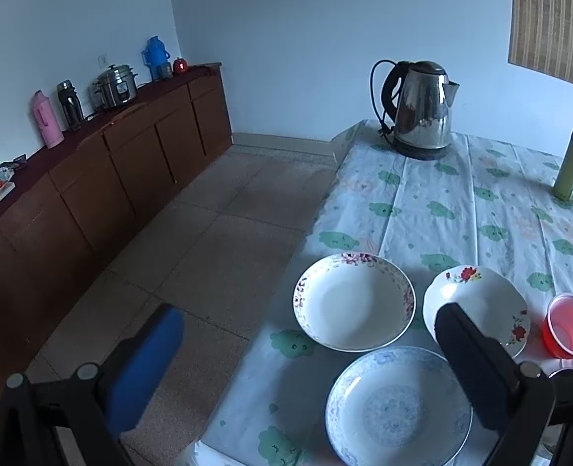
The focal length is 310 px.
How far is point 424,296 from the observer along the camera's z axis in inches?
15.52

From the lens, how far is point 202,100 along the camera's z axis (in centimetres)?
214.2

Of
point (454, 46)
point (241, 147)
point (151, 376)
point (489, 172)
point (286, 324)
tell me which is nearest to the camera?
point (151, 376)

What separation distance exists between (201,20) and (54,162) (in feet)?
5.332

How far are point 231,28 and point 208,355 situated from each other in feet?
7.279

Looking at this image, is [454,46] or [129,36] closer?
[454,46]

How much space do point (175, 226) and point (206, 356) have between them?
96.5 centimetres

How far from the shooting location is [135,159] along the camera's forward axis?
1728mm

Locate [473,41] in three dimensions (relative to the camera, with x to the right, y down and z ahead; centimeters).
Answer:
(113.0, -117.1, 132.2)

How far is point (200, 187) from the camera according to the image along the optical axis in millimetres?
2228

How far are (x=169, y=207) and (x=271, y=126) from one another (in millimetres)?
1073

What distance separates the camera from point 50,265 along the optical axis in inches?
51.17

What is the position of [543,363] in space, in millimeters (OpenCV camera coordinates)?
(372, 200, 294)

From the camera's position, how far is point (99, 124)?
147.6cm

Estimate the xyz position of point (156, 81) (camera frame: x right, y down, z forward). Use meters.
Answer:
(-1.069, -1.202, 2.064)

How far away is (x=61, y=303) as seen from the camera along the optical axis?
138.4 cm

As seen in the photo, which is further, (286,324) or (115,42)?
(115,42)

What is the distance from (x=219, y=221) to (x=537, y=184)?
1.711m

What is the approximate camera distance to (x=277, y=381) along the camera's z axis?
1.184 ft

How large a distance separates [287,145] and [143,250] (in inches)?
55.74

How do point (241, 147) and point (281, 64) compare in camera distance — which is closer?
point (281, 64)

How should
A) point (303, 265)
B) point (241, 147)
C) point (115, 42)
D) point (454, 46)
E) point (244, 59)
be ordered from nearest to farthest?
point (303, 265), point (454, 46), point (115, 42), point (244, 59), point (241, 147)

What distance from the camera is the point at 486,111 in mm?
1574
